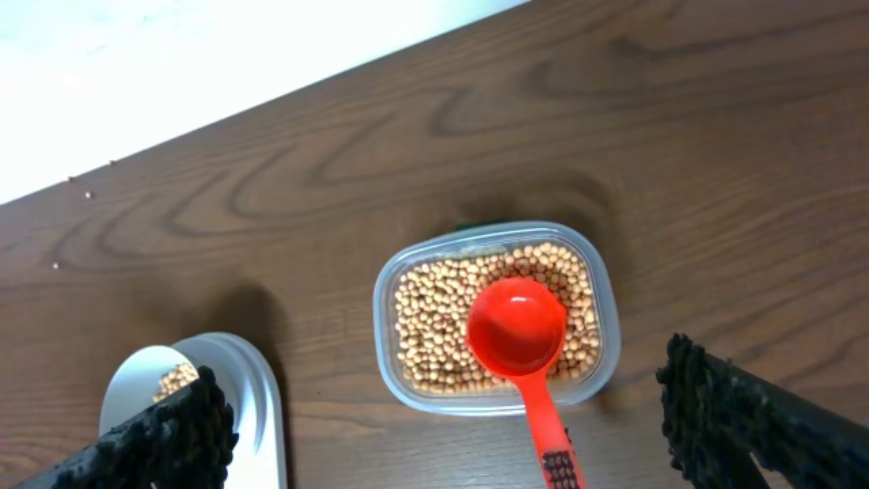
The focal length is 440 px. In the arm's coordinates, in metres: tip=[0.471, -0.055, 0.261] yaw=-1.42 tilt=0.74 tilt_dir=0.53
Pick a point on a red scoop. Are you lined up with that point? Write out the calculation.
Red scoop: at (518, 319)
Where the gripper would land if it went straight down: (532, 372)
Error right in the picture ≈ -0.010 m
Error up in the picture ≈ 0.034 m
Picture right, in the arm's axes = (cos(yaw), sin(yaw)) = (cos(-1.42), sin(-1.42)) = (0.150, -0.989)
Picture up, in the arm's axes = (-sin(yaw), cos(yaw)) = (0.989, 0.150)
Move = error right · picture right + error up · picture up = -0.010 · (0.150, -0.989) + 0.034 · (0.989, 0.150) = (0.032, 0.015) m
New position = tip + move = (0.471, -0.055) + (0.032, 0.015) = (0.503, -0.040) m
Length of the move = √(0.032² + 0.015²) = 0.035 m
Lined up (within 0.02 m)? 0.035 ≥ 0.02, so no
